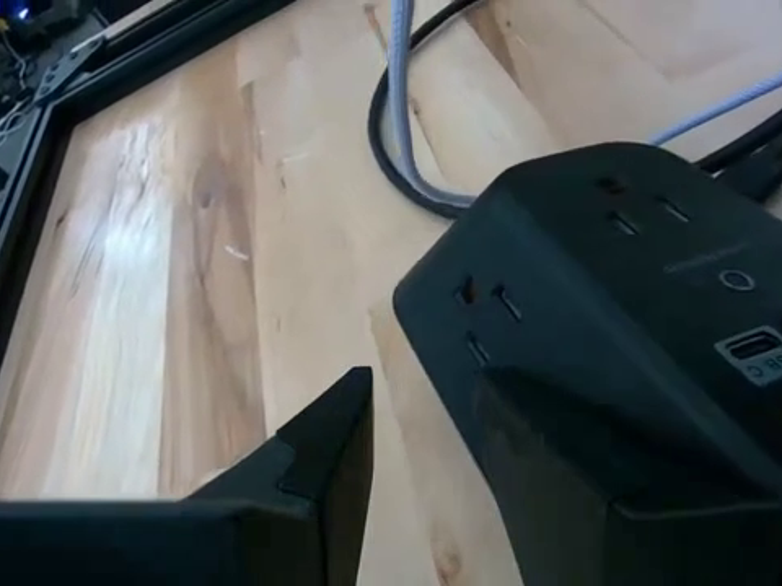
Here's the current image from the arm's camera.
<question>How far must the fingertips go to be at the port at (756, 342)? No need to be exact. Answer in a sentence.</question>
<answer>The port at (756, 342) sits 6 cm from the gripper's fingertips.</answer>
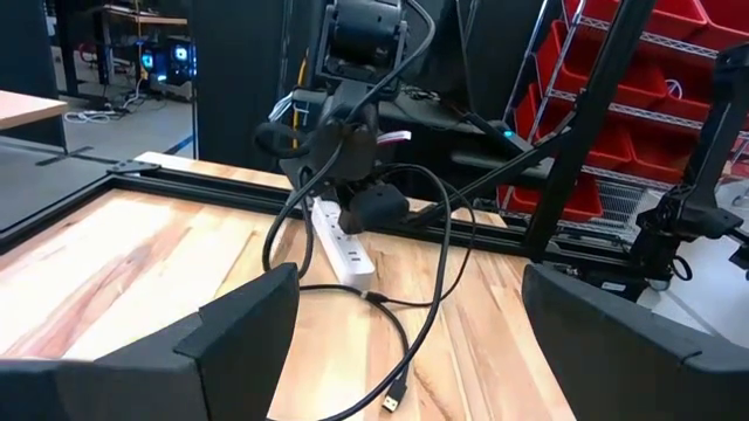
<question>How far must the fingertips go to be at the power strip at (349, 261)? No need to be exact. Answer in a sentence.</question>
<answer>The power strip at (349, 261) sits 40 cm from the gripper's fingertips.</answer>
